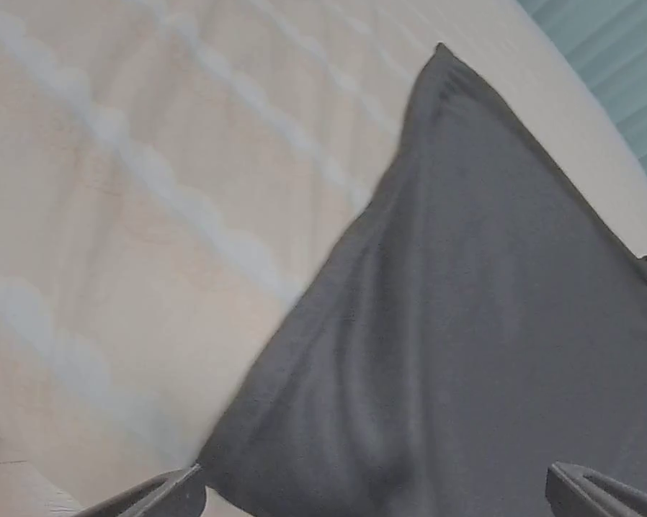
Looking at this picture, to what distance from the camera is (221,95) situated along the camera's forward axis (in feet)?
0.621

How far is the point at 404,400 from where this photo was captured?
15.6 cm

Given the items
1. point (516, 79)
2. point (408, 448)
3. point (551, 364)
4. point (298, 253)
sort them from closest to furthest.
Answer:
point (408, 448)
point (298, 253)
point (551, 364)
point (516, 79)

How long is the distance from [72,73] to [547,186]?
405 mm

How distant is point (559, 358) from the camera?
0.779 ft

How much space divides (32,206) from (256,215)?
0.302ft

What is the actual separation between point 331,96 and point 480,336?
0.578 ft

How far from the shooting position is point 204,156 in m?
0.170

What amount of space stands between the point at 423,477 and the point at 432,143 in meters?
0.217

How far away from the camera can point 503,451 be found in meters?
0.172

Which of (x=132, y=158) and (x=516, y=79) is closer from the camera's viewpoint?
(x=132, y=158)

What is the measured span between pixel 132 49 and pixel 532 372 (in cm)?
29.9

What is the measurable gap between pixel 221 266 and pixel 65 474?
0.098 metres

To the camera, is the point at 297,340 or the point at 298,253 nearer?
the point at 297,340

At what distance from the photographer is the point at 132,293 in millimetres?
131

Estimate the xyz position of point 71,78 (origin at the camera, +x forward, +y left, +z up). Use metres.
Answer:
(0.149, 0.116, 0.083)

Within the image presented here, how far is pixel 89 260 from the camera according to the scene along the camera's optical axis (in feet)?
0.419

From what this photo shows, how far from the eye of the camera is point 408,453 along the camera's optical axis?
14.5cm

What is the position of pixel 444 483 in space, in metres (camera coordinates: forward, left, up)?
(0.147, -0.054, -0.103)

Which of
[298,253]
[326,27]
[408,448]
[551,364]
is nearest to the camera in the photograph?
[408,448]

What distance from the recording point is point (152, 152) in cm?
15.7

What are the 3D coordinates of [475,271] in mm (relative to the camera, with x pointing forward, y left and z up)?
(223, -95, -8)

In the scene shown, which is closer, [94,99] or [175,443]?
[175,443]
